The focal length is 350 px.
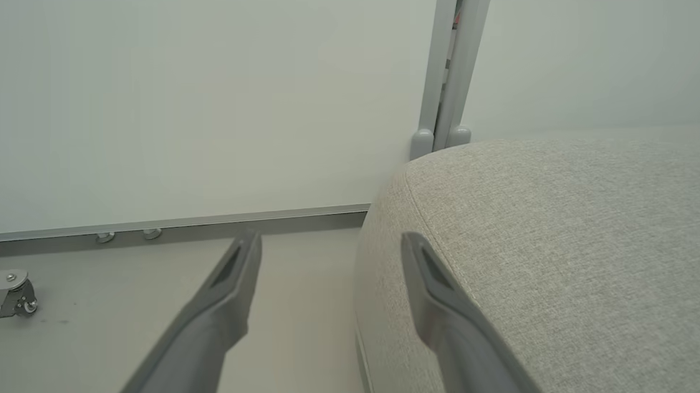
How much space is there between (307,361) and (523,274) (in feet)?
1.292

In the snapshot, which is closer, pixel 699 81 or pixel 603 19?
pixel 603 19

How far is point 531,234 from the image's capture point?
254 mm

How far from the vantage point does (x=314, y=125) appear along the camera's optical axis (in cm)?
60.5

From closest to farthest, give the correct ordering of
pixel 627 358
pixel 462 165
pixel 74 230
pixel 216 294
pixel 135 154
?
1. pixel 216 294
2. pixel 627 358
3. pixel 462 165
4. pixel 135 154
5. pixel 74 230

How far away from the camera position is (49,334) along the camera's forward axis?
52.9 cm

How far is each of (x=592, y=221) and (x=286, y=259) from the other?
1.759 feet

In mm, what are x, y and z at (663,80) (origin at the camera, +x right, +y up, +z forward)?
(564, 209, 666)

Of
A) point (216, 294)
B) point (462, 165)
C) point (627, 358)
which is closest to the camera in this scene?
point (216, 294)

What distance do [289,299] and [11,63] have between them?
562mm

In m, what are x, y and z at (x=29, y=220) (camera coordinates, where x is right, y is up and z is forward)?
(-0.615, -0.044, 0.604)

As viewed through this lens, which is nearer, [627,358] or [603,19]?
[627,358]

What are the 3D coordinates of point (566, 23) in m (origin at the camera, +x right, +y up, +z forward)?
(0.337, 0.270, 0.579)

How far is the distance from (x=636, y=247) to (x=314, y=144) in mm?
479

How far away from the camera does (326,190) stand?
0.686 metres

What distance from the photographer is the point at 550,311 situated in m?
0.208

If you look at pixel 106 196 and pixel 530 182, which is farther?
pixel 106 196

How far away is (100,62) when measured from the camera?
0.484 m

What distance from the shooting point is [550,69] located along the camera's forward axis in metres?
0.620

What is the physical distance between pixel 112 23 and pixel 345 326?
57.1 centimetres

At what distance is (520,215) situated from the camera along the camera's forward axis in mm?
270

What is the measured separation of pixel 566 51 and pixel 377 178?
1.221ft

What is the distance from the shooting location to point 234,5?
48.1 cm
